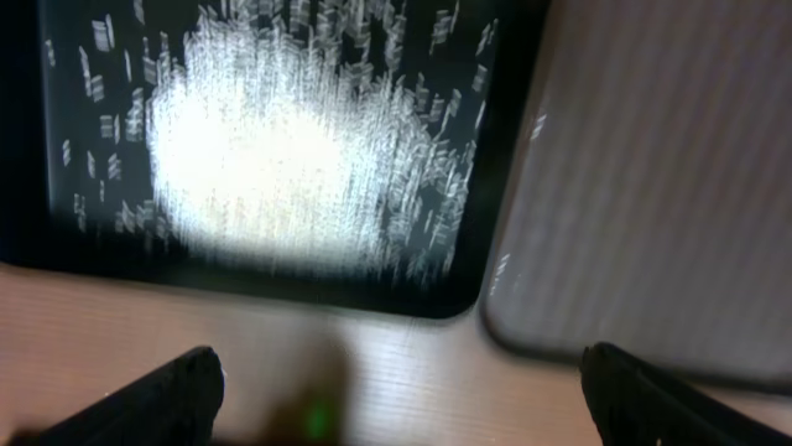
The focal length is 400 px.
> depth from camera for the black tray near (x=45, y=242)
(in inches) Roughly is fine. Digits only.
9
> Tell me the sideways offset of the black tray near (x=45, y=242) relative to the end effector. (in inches) Roughly is fine.
left: 8
